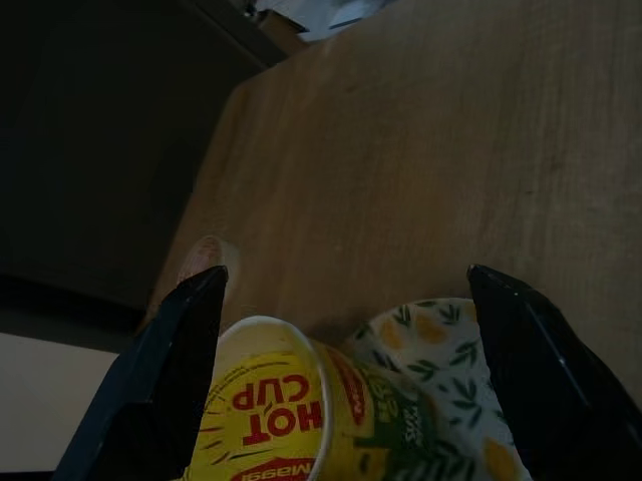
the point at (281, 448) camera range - 18.4 centimetres
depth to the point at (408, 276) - 27.4 centimetres
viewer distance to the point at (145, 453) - 6.8 centimetres
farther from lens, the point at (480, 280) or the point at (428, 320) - the point at (428, 320)
